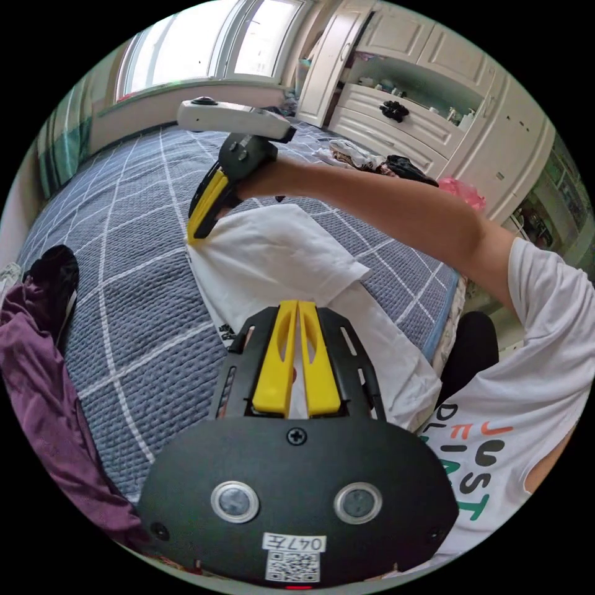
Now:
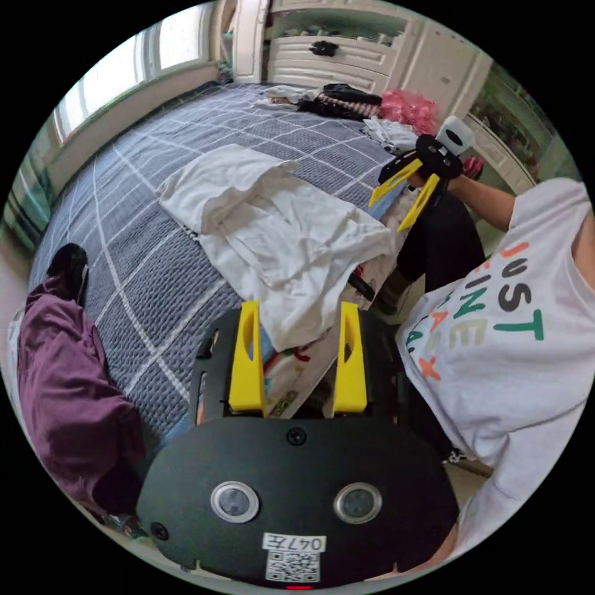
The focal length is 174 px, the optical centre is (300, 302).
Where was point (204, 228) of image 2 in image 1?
hidden
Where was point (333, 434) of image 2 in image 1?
on the gripper
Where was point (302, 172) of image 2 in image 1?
[369, 280]
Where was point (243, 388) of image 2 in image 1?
moved
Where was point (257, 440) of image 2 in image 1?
on the gripper
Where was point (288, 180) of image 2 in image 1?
[359, 295]
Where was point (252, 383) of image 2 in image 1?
moved
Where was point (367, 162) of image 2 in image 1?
[423, 271]
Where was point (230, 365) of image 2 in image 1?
on the gripper
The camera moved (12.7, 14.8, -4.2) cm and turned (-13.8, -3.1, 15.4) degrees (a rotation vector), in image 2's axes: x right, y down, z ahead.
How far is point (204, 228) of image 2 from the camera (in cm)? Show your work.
In image 1: hidden, so can't triangulate
Estimated depth ≈ 24.5 cm
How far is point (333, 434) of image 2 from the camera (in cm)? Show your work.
In image 1: it moves with the camera, so can't triangulate
Estimated depth ≈ 4.6 cm
